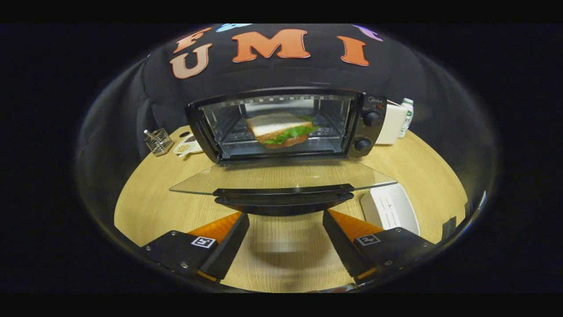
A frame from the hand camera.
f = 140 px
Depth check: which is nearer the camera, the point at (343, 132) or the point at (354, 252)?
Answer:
point at (354, 252)
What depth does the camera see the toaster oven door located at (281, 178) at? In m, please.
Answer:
0.288
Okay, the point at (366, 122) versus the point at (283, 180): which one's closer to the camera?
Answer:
point at (366, 122)
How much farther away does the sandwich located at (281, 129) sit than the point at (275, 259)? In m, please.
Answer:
0.101
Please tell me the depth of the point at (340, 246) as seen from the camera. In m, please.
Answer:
0.096
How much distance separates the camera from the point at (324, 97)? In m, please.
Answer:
0.216
